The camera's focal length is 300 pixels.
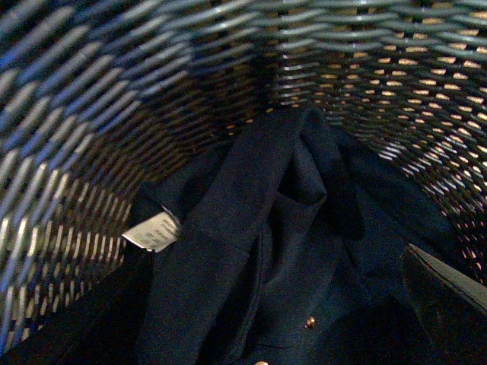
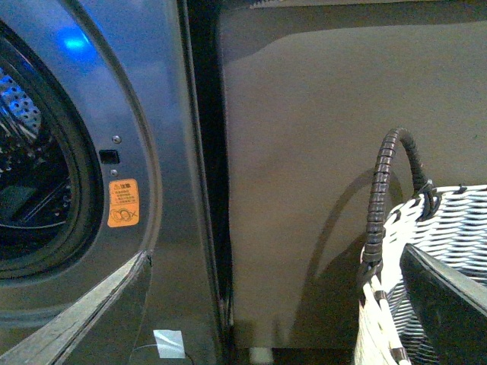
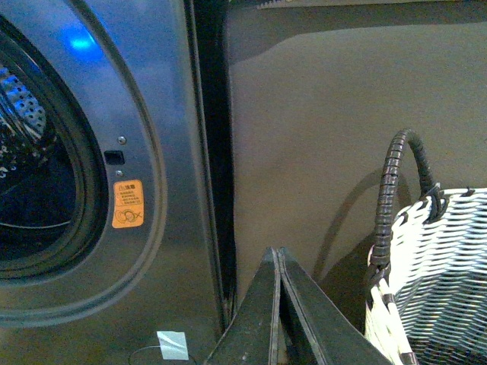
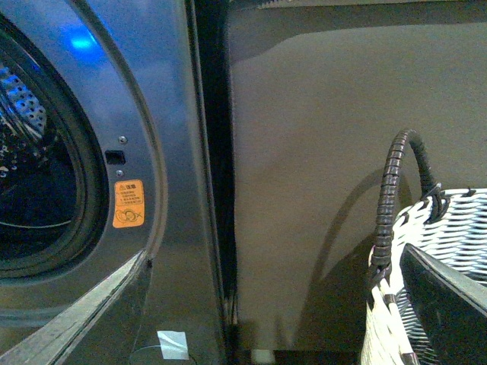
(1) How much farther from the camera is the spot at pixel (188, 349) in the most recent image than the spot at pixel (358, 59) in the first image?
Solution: 10.8 in
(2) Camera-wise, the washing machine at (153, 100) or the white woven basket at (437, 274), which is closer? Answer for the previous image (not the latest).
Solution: The washing machine
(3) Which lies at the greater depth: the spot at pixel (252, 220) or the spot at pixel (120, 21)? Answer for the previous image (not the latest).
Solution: The spot at pixel (252, 220)
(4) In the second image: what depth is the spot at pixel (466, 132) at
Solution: Approx. 11.5 in
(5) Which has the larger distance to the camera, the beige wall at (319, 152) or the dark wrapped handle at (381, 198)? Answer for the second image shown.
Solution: The beige wall
